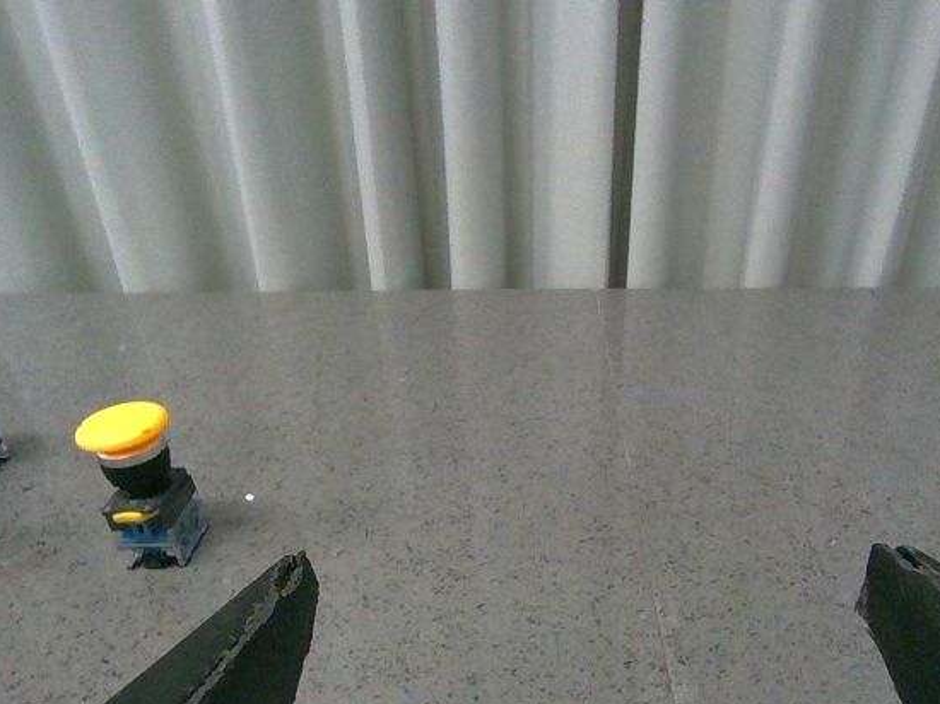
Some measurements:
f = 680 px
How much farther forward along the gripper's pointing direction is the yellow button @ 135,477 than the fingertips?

18.5 cm

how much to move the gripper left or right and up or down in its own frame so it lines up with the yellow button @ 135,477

18.7 cm left and 11.4 cm down

